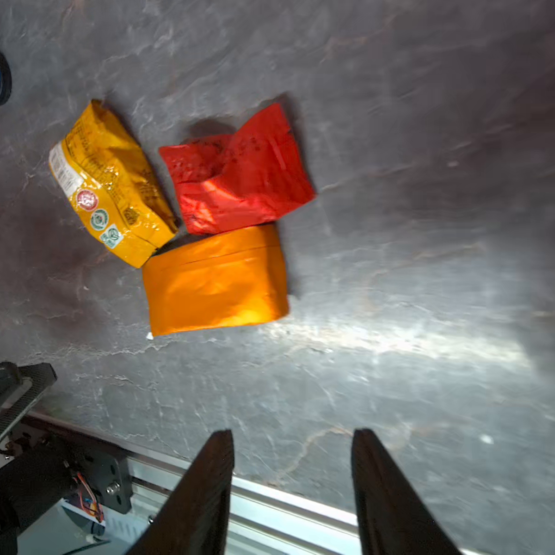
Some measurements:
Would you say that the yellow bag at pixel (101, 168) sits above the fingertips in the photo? Yes.
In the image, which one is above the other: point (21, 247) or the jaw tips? Point (21, 247) appears above the jaw tips in the image.
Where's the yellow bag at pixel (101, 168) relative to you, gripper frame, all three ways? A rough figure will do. That's 5 in to the left, 2 in up and 6 in forward.
